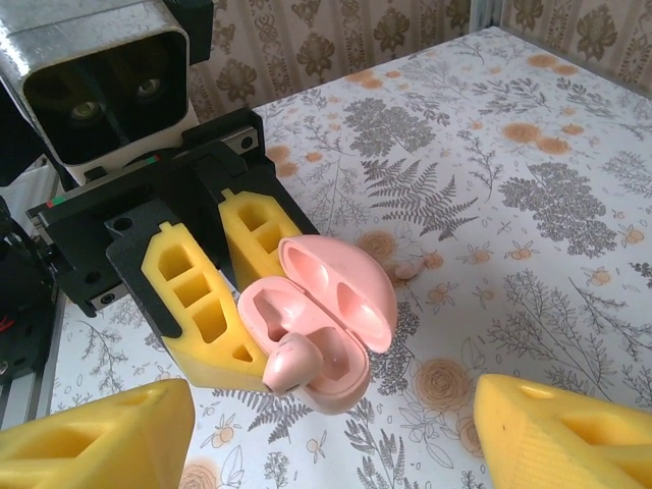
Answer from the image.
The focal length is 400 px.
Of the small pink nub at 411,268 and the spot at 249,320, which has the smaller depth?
the spot at 249,320
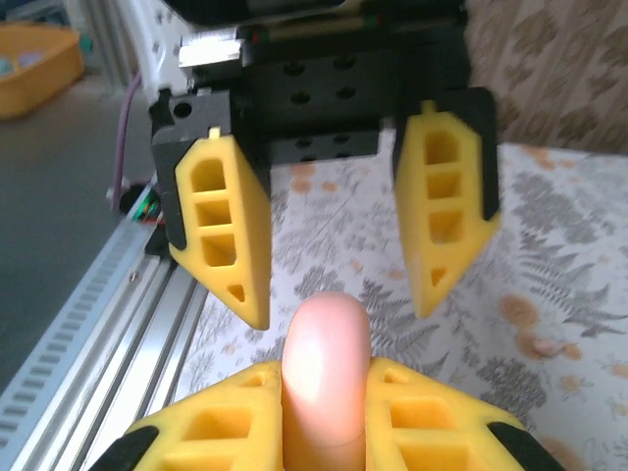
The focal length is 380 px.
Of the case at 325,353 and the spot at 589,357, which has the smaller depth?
the case at 325,353
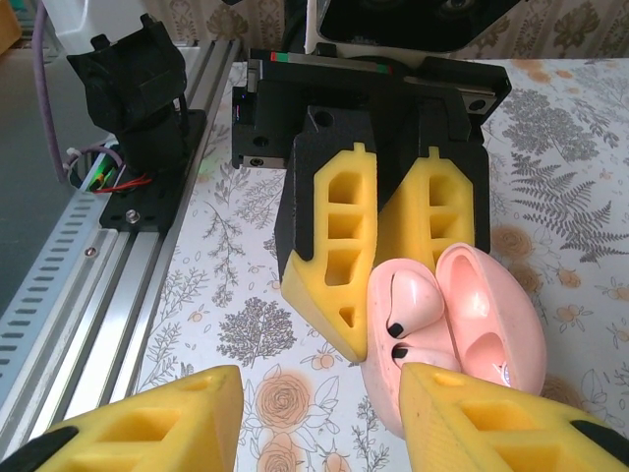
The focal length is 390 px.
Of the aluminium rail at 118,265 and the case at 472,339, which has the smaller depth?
the case
